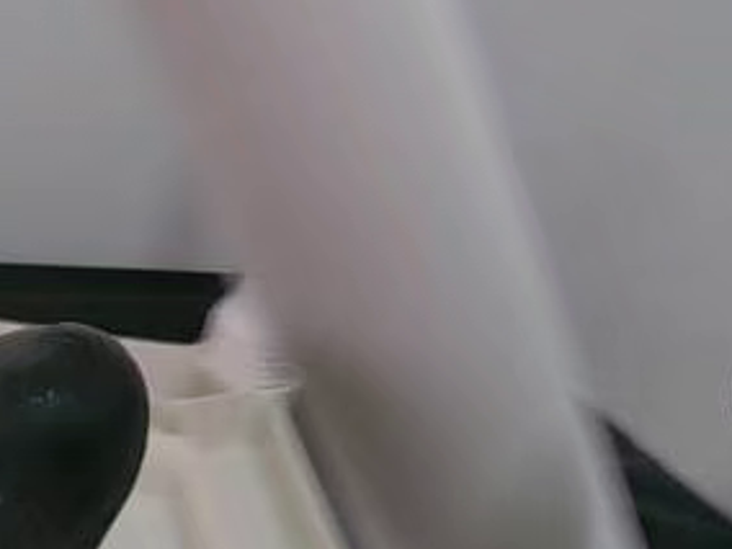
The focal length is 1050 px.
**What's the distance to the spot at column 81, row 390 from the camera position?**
87 mm

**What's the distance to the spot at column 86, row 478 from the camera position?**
87 mm

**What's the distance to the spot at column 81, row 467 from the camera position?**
86 mm

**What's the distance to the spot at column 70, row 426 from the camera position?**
84 mm

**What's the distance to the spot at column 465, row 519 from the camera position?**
103 mm

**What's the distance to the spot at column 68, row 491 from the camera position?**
83 mm

